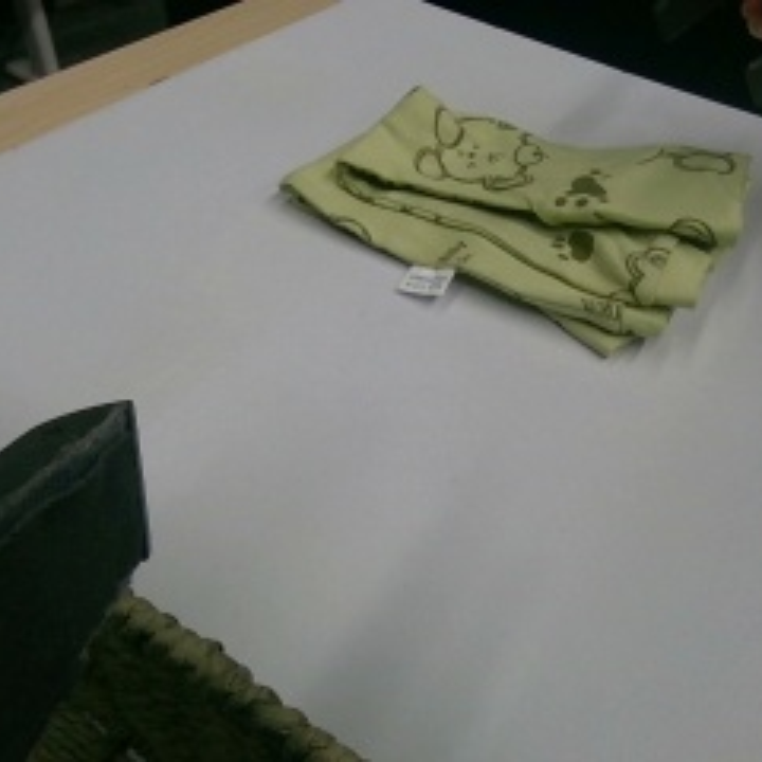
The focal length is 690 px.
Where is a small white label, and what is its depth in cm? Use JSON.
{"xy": [427, 280], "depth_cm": 36.1}
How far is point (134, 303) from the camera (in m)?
0.333
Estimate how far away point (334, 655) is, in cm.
23.3
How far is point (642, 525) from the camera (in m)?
0.282
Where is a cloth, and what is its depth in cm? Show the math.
Location: (585, 230)
Edges: (288, 176), (714, 263)
Size in the image = √((714 - 288)² + (263 - 176)²) = 435 px
Physical size ≈ 23.8 cm
Distance = focal length × physical size / size in the image = 690 × 23.8 / 435 = 37.8 cm
